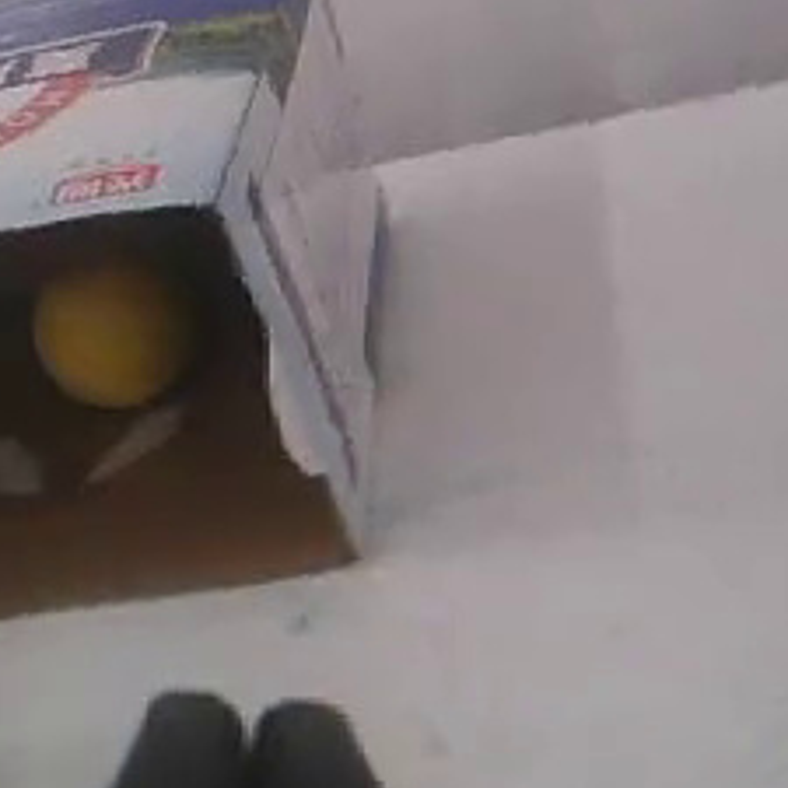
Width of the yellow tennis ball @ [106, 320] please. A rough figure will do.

Just about 6 centimeters.

